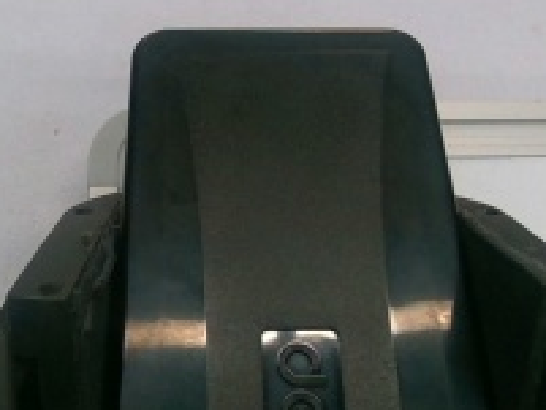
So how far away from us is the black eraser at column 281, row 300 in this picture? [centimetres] 8.0 cm
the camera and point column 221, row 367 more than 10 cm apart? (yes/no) No
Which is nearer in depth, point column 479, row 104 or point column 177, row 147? Point column 177, row 147
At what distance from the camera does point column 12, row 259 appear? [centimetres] 13.3 cm
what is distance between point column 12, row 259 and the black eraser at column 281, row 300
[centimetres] 8.2 cm
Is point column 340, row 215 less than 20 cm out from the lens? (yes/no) Yes
